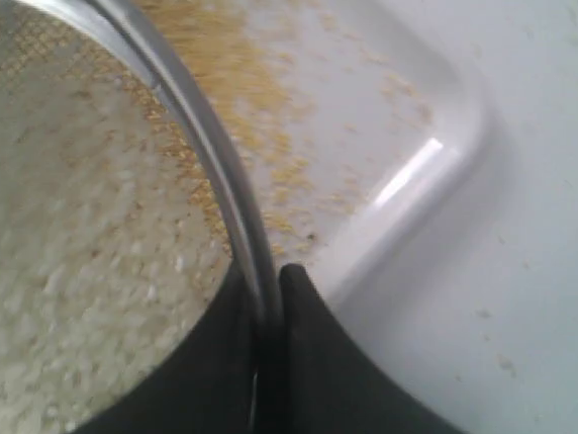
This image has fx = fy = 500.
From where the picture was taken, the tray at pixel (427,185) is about 0.194 m away.
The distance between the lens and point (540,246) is 0.192 m.
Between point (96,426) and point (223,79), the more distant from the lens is point (223,79).
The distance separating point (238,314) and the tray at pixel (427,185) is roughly 0.118 m.
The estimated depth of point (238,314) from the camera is 0.099 m.
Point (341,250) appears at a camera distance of 0.195 m.
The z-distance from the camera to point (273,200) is 0.197 m.
